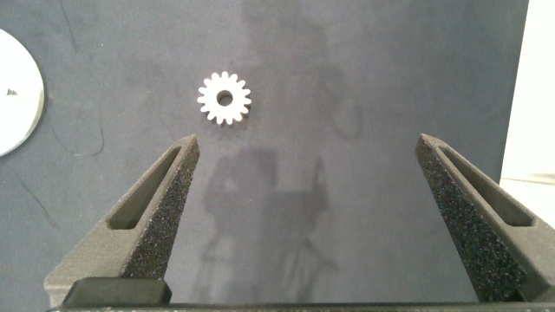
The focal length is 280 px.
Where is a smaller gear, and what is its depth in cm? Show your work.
Position in the image: (224, 90)
Endpoints: (222, 122), (226, 72)
Apparent span = √((226 − 222)² + (122 − 72)²) = 50 px
Actual span ≈ 4.8 cm
Distance = focal length × actual span ÷ apparent span = 280 × 4.8 ÷ 50 = 26.9 cm
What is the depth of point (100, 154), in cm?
28.4
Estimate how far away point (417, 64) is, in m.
0.325
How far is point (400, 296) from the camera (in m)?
0.333
